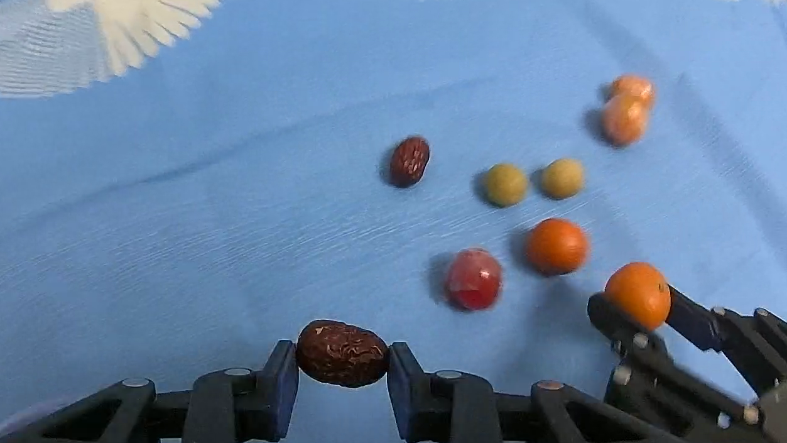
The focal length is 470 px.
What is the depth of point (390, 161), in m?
0.28
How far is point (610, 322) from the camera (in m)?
0.19
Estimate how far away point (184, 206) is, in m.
0.26
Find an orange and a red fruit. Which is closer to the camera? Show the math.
Orange: at (635, 289), depth ≈ 19.0 cm
Red fruit: at (475, 271), depth ≈ 22.6 cm
Comparison: 19.0 < 22.6
Answer: orange
